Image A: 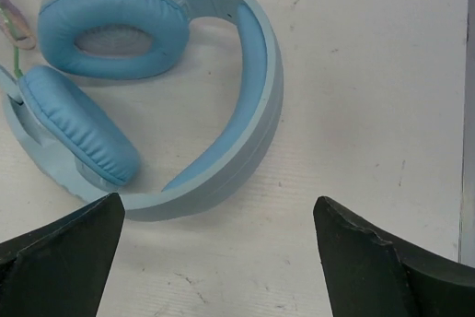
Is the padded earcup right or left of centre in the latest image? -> left
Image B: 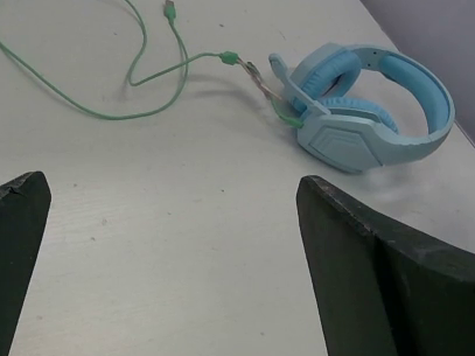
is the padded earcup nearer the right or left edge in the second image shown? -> right
